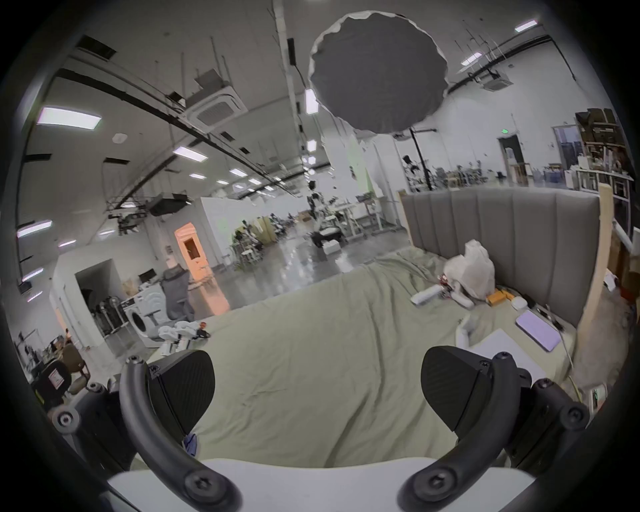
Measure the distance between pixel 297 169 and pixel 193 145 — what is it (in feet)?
14.219

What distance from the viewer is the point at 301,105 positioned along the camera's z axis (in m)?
5.223

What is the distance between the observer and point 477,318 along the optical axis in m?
0.443

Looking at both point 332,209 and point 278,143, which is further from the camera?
point 278,143

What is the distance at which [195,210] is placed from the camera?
6.223 meters

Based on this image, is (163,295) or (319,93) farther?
(163,295)

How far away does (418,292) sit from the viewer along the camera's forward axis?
709 mm

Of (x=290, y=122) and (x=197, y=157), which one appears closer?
(x=197, y=157)

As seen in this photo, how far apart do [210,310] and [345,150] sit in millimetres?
5768

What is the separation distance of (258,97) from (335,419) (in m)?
7.226

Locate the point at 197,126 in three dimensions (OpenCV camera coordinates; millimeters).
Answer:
(-2300, -2433, 2515)

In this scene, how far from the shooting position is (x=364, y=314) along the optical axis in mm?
729

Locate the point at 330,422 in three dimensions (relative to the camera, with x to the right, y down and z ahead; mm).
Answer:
(25, 397, 340)

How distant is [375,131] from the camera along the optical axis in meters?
1.071

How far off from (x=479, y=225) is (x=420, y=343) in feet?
1.603

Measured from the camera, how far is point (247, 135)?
20.675 feet

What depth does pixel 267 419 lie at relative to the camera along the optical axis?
379 mm

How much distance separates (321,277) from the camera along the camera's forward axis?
8.792 ft

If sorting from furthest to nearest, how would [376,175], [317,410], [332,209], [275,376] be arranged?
[332,209] > [376,175] > [275,376] > [317,410]

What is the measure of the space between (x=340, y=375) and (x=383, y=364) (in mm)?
127

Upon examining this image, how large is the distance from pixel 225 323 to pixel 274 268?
3173 millimetres

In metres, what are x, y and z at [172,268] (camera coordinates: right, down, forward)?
(-1.909, 0.161, 1.964)

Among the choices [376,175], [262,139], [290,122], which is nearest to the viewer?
[376,175]
